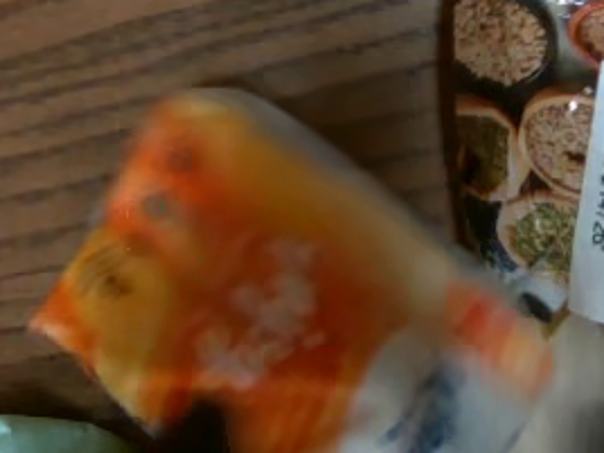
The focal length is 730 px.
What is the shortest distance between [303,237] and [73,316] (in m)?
0.039

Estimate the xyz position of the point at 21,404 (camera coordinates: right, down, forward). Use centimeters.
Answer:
(-5.4, 3.5, 15.6)

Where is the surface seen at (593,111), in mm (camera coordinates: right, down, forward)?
(44, -17, 104)

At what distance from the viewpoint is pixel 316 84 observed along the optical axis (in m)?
0.137

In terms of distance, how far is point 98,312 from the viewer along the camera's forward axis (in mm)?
113

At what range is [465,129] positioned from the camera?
0.120 m

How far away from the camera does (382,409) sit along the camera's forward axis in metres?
0.094

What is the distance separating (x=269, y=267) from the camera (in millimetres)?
102

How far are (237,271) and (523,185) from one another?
0.045m

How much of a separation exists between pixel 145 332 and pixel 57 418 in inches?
2.30

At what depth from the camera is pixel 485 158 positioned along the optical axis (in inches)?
4.56

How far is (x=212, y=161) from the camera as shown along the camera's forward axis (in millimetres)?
108

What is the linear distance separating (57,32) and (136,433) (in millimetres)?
79

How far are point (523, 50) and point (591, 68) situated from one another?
0.011 m

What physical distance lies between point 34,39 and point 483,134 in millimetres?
86

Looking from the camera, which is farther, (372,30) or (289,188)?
(372,30)

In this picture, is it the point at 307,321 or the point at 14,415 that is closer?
the point at 307,321

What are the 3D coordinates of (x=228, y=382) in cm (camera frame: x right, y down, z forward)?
(-0.9, 2.0, 10.1)

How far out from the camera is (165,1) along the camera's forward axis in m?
0.138

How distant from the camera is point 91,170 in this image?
0.146 metres

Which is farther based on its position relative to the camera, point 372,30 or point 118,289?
point 372,30
